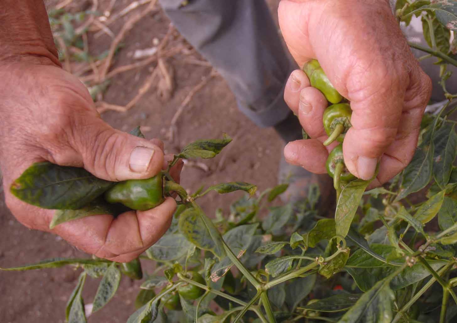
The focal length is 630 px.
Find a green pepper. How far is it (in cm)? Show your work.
Position in the image: (137, 193)
Endpoints: (104, 196), (163, 190)
Span in pixels = √((163 − 104)² + (196 − 190)²) = 59 px
Actual span ≈ 3.5 cm
Distance = focal length × actual span / span in pixels = 630 × 3.5 / 59 = 37.4 cm
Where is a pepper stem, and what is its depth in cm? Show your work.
Position in the image: (337, 174)
Endpoints: (335, 188), (340, 161)
Span in pixels = √((340 − 335)² + (188 − 161)²) = 27 px
Actual span ≈ 1.7 cm
Distance = focal length × actual span / span in pixels = 630 × 1.7 / 27 = 39.7 cm
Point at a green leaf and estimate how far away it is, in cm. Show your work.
Position in the image: (57, 186)
Endpoints: (11, 184), (113, 184)
Span in pixels = 113 − 11 = 102 px
Actual span ≈ 5.6 cm
Distance = focal length × actual span / span in pixels = 630 × 5.6 / 102 = 34.6 cm
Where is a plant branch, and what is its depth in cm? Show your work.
Position in the image: (211, 290)
Endpoints: (178, 276), (245, 304)
Span in pixels = √((245 − 178)² + (304 − 276)²) = 73 px
Actual span ≈ 4.3 cm
Distance = focal length × actual span / span in pixels = 630 × 4.3 / 73 = 37.1 cm
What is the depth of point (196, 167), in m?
0.774
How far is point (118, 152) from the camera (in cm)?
36.5
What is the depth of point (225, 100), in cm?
84.5
